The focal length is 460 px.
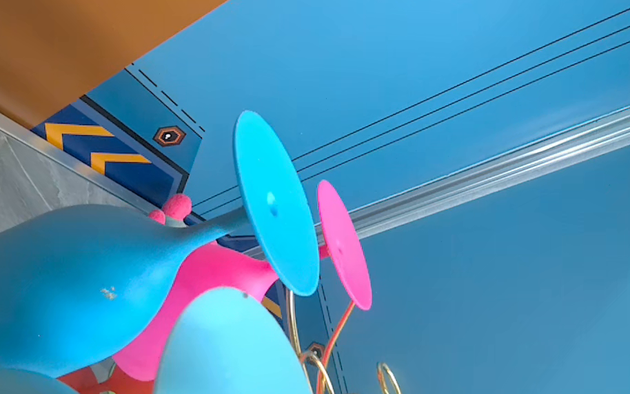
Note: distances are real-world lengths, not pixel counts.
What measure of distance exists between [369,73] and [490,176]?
39.1 cm

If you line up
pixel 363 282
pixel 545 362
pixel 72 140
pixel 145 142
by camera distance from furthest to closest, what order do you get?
pixel 545 362 > pixel 145 142 > pixel 72 140 > pixel 363 282

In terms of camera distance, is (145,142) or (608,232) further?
(608,232)

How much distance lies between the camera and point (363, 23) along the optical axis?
577 millimetres

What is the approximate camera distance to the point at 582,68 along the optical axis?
773mm

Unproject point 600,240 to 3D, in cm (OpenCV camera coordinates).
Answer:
(44.6, 7.0, 87.4)

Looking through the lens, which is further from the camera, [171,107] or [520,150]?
[520,150]

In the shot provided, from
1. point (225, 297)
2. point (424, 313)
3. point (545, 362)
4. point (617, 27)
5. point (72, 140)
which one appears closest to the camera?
point (225, 297)

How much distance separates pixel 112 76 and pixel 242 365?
0.49m

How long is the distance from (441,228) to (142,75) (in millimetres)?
644

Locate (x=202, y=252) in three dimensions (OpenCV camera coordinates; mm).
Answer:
(-79, 36, 308)

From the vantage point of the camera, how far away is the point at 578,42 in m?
0.72

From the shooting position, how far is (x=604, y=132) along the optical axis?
2.970ft

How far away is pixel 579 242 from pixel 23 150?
870 mm

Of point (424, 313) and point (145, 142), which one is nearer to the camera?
point (145, 142)

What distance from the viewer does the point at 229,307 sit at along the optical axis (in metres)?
0.12

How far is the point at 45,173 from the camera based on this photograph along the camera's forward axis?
1.709 feet

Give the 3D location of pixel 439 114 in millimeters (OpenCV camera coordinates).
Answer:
(178, -115, 775)

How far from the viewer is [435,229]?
0.97 meters

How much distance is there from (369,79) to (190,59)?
248 mm

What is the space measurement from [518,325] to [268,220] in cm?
79.1

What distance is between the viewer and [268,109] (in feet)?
2.15

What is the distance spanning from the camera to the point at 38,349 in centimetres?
19.8
